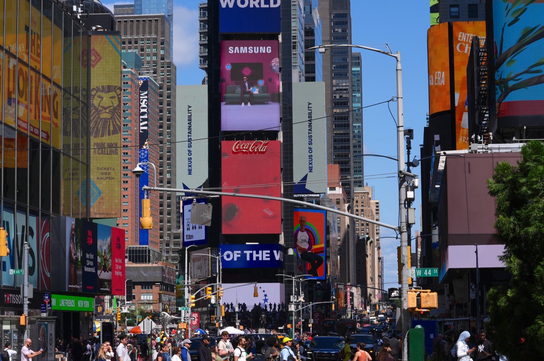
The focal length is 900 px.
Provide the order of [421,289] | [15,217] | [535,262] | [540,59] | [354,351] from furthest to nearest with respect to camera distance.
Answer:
1. [540,59]
2. [15,217]
3. [354,351]
4. [421,289]
5. [535,262]

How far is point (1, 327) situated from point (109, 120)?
91.0ft

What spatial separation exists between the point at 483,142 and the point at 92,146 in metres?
29.8

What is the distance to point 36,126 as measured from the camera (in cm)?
5602

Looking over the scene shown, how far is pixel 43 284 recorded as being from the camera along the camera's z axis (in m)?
55.6

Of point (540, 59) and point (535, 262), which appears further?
point (540, 59)

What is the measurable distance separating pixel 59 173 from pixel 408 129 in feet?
103

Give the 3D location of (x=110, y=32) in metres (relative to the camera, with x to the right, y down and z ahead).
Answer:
(-12.68, -11.66, 70.44)

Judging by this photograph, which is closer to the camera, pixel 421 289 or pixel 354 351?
pixel 421 289

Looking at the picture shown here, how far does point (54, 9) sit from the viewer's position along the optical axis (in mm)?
58848

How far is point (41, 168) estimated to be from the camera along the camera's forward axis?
5730 centimetres

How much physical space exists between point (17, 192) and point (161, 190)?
27.4 metres

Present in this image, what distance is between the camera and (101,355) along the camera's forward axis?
25211 millimetres

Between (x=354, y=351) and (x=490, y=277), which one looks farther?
(x=490, y=277)

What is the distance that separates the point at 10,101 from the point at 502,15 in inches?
1372

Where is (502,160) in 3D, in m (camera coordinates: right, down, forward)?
(14.65, -1.29, 57.62)

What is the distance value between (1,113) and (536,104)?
3621cm

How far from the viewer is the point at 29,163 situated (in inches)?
2178

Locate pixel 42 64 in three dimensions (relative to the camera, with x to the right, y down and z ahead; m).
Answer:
(-14.65, -7.44, 57.13)

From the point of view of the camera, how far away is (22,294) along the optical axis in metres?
44.1

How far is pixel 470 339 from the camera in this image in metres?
29.7

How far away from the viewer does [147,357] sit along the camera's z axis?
6100 cm

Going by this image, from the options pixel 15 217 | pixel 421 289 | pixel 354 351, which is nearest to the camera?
pixel 421 289
